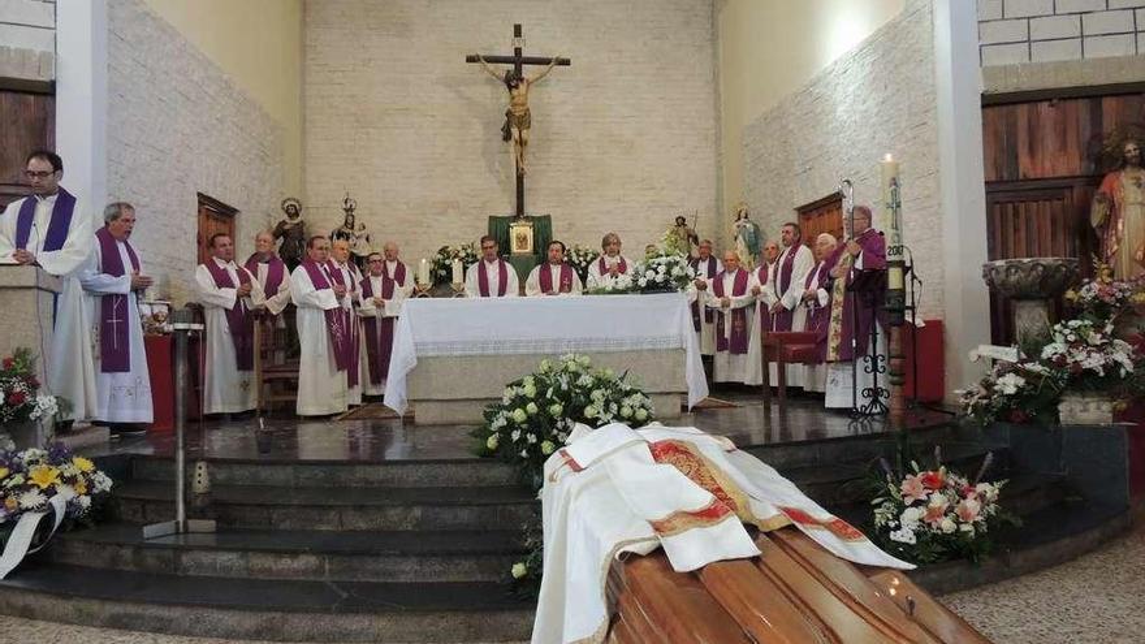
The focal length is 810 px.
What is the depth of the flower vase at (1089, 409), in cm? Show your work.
Opposite edges: (1057, 409), (1113, 409)
Real span ~ 35.7 cm
Apparent span = 1113 - 1057 = 56 px
Distance from the camera = focal length * real span / apparent span = 810 * 35.7 / 56 = 516.4 cm
